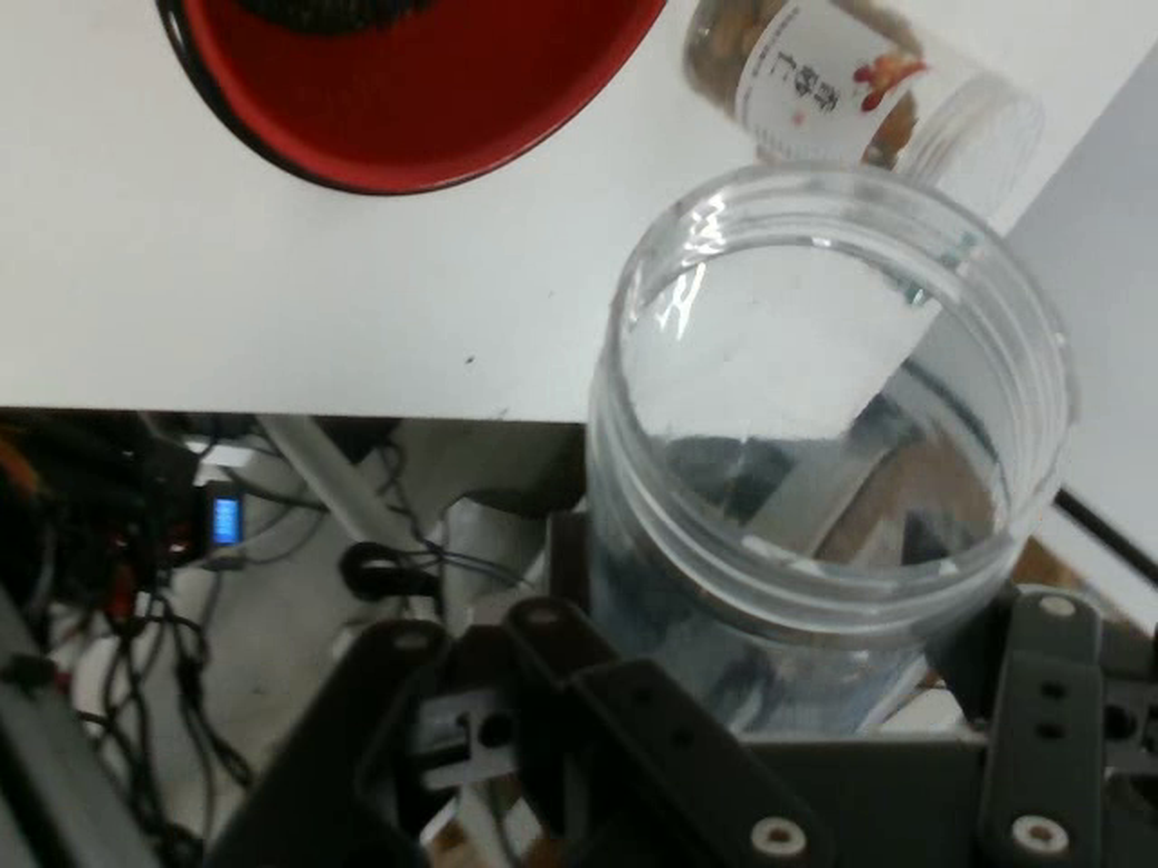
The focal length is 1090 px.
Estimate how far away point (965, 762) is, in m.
0.115
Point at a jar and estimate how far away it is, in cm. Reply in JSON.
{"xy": [829, 80], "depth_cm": 38.0}
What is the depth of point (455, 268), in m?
0.415
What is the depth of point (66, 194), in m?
0.288
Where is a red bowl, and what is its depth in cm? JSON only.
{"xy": [417, 103], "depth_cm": 29.3}
